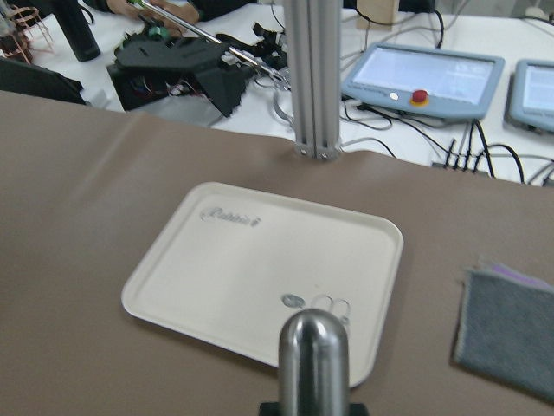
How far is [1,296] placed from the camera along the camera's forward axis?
526 mm

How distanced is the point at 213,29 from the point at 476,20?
2.376 ft

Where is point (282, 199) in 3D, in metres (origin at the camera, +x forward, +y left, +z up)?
(0.566, -0.006, 0.010)

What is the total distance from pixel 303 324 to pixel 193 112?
0.86 m

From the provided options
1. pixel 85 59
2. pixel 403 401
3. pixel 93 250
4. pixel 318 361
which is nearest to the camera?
pixel 318 361

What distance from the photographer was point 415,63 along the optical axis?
0.89 meters

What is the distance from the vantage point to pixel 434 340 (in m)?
0.42

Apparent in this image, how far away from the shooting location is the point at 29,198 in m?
0.64

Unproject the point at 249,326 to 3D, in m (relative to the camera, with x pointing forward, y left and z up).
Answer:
(0.456, 0.032, -0.136)

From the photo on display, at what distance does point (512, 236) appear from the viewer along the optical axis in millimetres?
490

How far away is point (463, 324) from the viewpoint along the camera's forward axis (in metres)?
0.42

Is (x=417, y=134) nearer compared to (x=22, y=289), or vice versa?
(x=22, y=289)

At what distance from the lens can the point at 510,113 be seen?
0.77 m

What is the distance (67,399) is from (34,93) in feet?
2.40

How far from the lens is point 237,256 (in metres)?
0.52

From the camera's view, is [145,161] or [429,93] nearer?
[145,161]

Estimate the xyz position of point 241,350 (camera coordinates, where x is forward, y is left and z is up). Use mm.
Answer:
(433, 39, -155)

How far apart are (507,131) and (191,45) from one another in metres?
0.67

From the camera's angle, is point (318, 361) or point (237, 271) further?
point (237, 271)

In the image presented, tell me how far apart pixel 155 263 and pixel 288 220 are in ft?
0.61

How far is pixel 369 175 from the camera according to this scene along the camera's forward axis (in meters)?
0.58

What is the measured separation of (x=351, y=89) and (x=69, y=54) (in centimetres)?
86.6

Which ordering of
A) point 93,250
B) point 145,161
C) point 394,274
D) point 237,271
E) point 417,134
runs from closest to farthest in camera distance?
point 394,274 < point 237,271 < point 93,250 < point 145,161 < point 417,134
